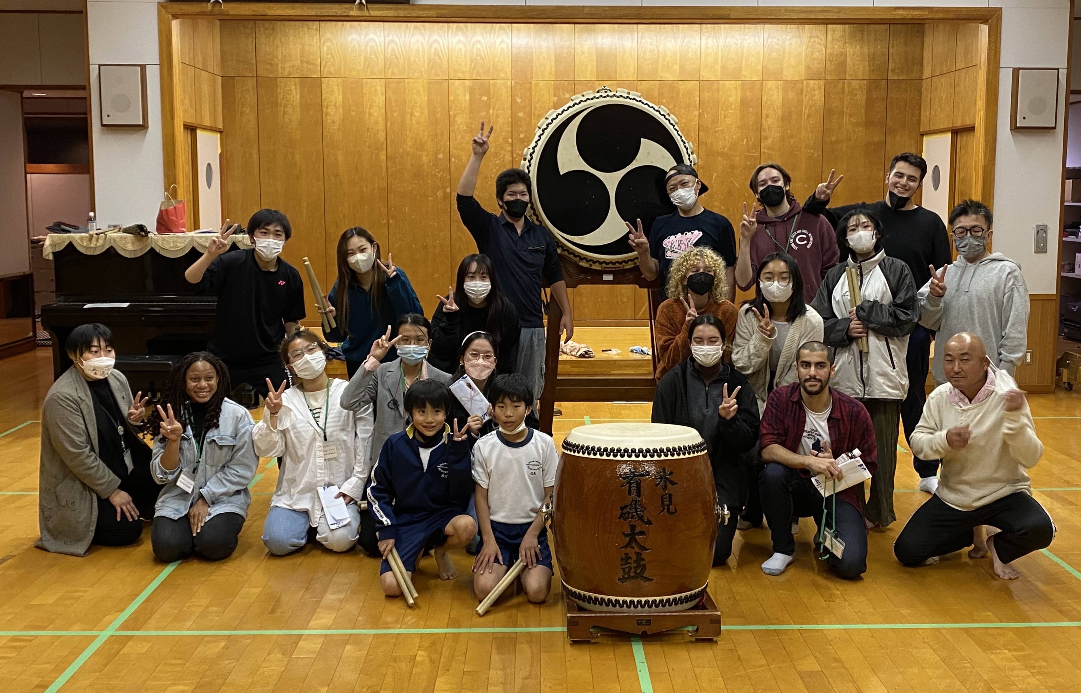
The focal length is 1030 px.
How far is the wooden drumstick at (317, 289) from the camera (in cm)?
483.2
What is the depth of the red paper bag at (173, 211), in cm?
639.8
